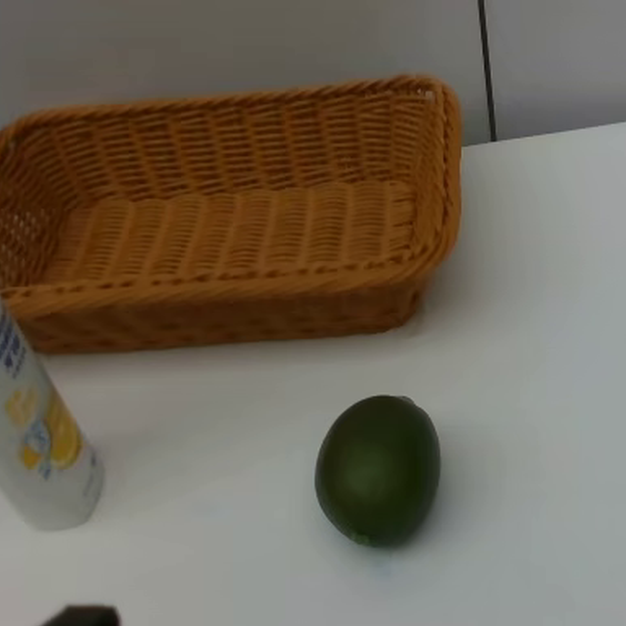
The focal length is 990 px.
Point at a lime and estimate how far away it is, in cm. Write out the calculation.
Position in the image: (380, 470)
Edges: (377, 396), (377, 546)
Apparent size = 546 - 396 = 150 px
Actual size ~ 6.9 cm
Depth = focal length * actual size / apparent size = 990 * 6.9 / 150 = 45.5 cm
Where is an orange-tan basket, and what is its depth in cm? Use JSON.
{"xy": [229, 214], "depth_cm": 63.8}
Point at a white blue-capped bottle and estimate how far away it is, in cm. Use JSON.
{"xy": [10, 408], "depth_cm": 42.2}
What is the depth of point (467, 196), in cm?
62.8
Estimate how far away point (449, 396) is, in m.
0.518
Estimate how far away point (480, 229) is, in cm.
60.5
